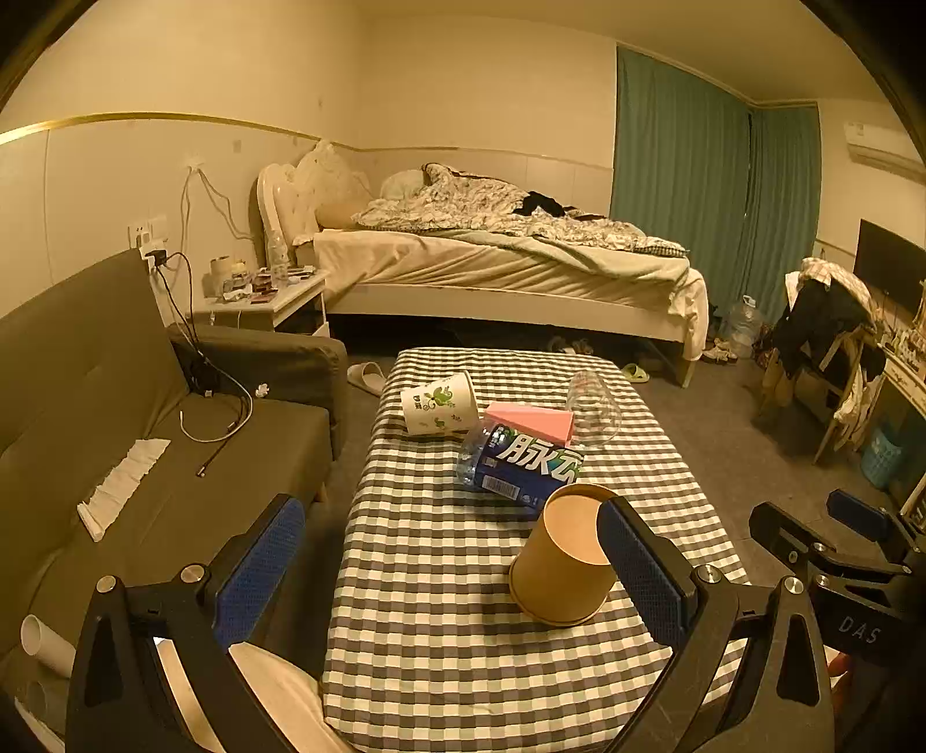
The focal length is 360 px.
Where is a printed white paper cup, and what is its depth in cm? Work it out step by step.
Location: (440, 403)
Opposite edges: (403, 417), (476, 402)
Span in the image = √((476 − 403)² + (417 − 402)²) = 75 px
Real span ≈ 8.1 cm
Depth = focal length × real span ÷ span in the image = 360 × 8.1 ÷ 75 = 38.9 cm
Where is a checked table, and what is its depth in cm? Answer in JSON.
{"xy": [440, 556], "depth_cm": 28.3}
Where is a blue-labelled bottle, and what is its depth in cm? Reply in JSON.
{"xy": [521, 464], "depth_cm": 30.0}
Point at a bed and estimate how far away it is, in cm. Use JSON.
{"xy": [498, 273], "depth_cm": 139.3}
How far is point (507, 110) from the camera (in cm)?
207.2
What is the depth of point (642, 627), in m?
0.22
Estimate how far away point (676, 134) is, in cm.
195.2
